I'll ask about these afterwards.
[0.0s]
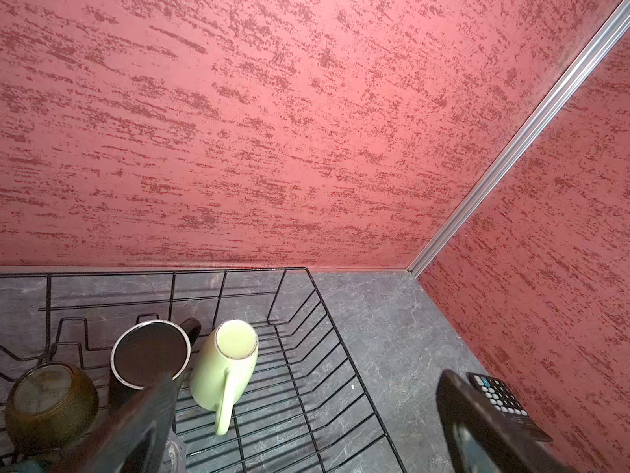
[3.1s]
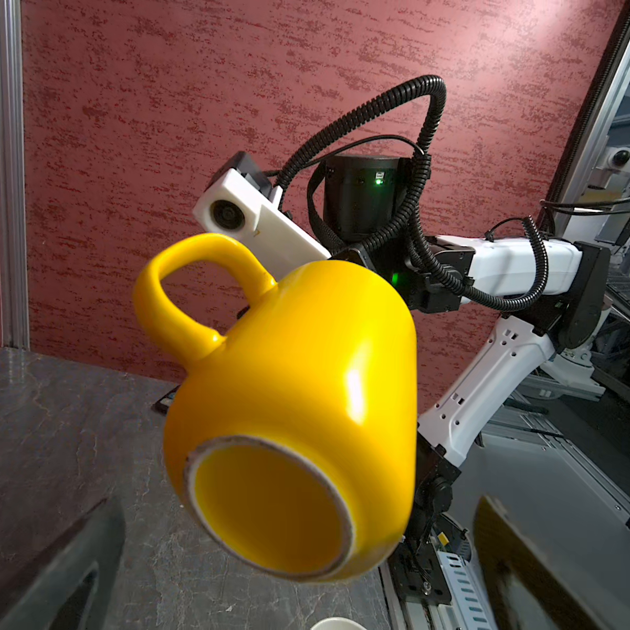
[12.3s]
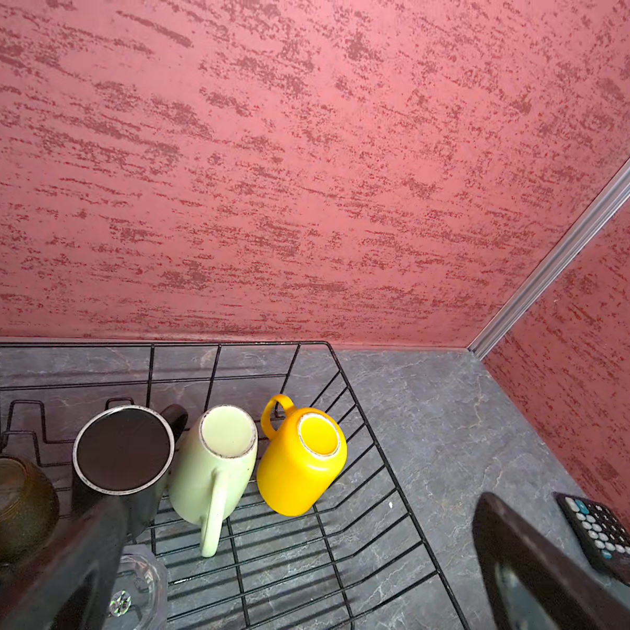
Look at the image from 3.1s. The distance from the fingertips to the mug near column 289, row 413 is 0.03 meters.
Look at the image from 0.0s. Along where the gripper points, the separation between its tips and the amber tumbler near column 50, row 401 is 0.09 meters.
